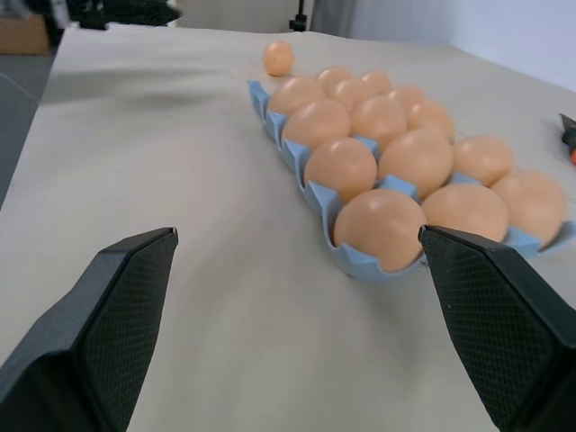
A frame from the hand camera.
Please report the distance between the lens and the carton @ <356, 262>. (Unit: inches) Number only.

6.2

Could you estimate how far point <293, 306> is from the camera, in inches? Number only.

6.6

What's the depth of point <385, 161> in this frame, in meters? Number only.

0.217

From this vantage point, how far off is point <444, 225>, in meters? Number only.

0.177

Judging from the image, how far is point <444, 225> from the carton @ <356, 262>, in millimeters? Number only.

55

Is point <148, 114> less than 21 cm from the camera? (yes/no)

no

